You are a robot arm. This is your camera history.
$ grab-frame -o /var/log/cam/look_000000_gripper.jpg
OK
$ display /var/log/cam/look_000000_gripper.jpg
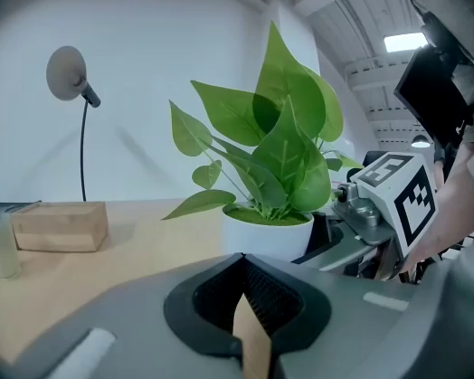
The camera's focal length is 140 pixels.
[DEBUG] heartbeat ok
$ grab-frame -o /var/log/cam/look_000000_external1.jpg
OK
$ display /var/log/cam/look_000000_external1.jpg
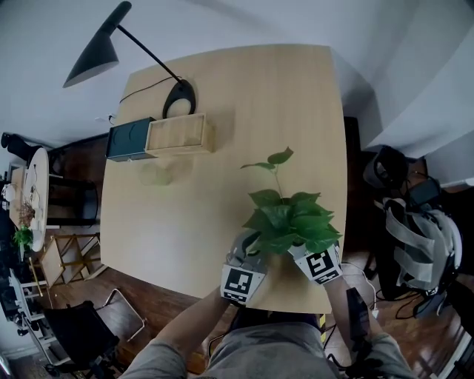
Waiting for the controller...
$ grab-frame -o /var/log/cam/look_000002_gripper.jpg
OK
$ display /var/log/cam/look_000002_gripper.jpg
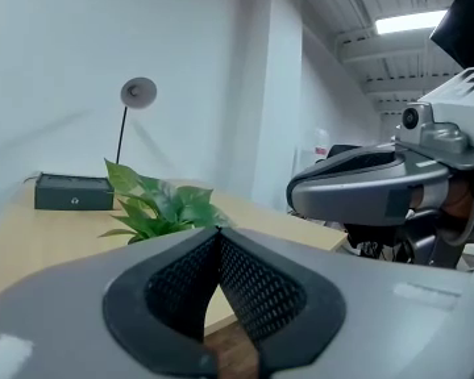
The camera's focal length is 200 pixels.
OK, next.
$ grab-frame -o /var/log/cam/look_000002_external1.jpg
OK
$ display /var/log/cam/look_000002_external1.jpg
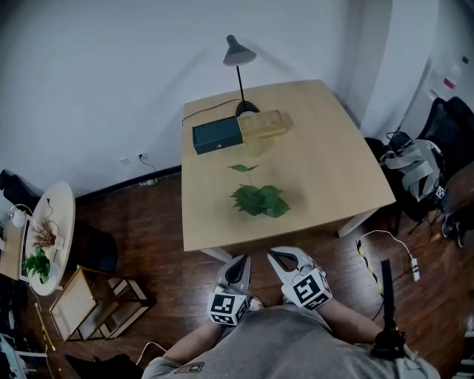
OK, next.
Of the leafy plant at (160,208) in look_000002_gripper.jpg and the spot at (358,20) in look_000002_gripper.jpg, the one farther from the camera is the spot at (358,20) in look_000002_gripper.jpg.
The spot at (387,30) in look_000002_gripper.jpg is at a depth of 1307 mm.
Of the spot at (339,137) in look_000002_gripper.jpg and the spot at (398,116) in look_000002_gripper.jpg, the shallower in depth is the spot at (339,137) in look_000002_gripper.jpg.
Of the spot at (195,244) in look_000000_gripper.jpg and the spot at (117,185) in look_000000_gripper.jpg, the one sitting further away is the spot at (117,185) in look_000000_gripper.jpg.
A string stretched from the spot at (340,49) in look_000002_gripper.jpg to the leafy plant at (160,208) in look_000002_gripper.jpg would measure 3597 mm.
